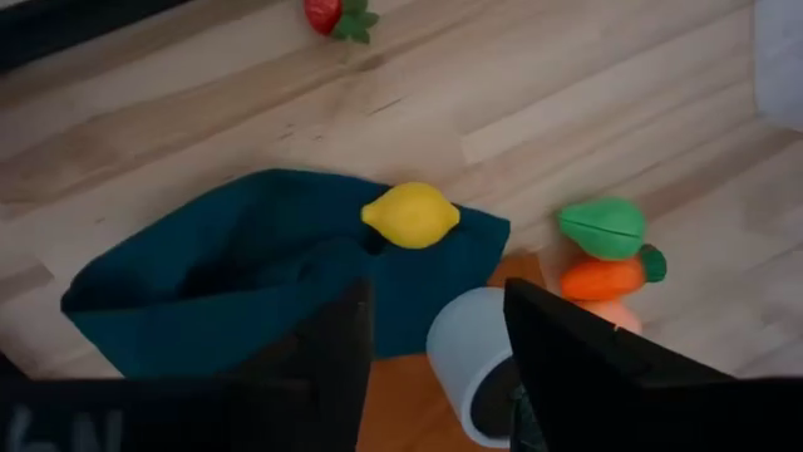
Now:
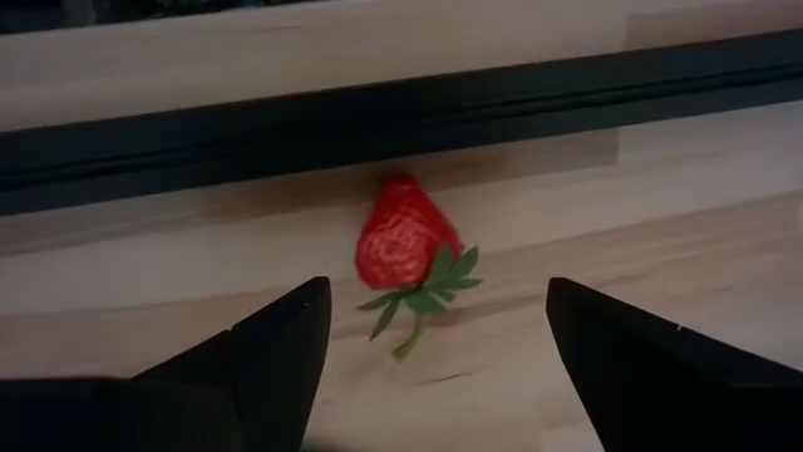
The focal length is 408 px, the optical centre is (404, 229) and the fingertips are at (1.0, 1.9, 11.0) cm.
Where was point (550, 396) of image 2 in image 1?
[461, 109]
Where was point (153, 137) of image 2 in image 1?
out of view
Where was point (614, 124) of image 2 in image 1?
out of view
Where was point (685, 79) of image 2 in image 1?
out of view
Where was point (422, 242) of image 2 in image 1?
out of view
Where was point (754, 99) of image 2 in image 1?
out of view
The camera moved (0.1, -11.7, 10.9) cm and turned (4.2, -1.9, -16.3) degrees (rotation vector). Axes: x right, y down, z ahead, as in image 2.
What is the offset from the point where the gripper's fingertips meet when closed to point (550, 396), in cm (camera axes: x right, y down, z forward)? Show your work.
Same point in image 1: (461, 109)
Lens distortion: small
Without the rotation = (461, 109) rotated by (-4.2, 1.9, 16.3) degrees = (501, 162)
Shift in y = 162 - 396 = -234 px
Pixels from centre = 162 - 229 = -67 px
Depth = (focal length · move down - pixels from centre · move ahead) / shift = (408 · (-11.7) - (-67) · 10.9) / (-234) = (-4773.6 - (-730.3)) / (-234) = -4043.3 / (-234) = 17.3 cm
Right of the camera = (x - centre x) · depth / focal length = (550 - 404) · 17.3 / 408 = 6.2 cm
Down from the camera = (y - centre y) · depth / focal length = (396 - 229) · 17.3 / 408 = 7.1 cm
Offset = (right, down, depth) - fingertips = (6.2, 7.1, 17.3) - (1.0, 1.9, 11.0) = (5.2, 5.2, 6.3) cm
Would the fingertips close on that exact spot? no
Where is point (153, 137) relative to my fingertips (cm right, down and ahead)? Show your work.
Same point in image 1: out of view, so can't triangulate
Depth by eye ≈ 10.1 cm
Right of the camera = (x - centre x) · depth / focal length = (153 - 404) · 10.1 / 408 = -6.2 cm
Down from the camera = (y - centre y) · depth / focal length = (137 - 229) · 10.1 / 408 = -2.3 cm
Offset = (right, down, depth) - fingertips = (-6.2, -2.3, 10.1) - (1.0, 1.9, 11.0) = (-7.2, -4.2, -0.9) cm
Would the fingertips close on that exact spot? no
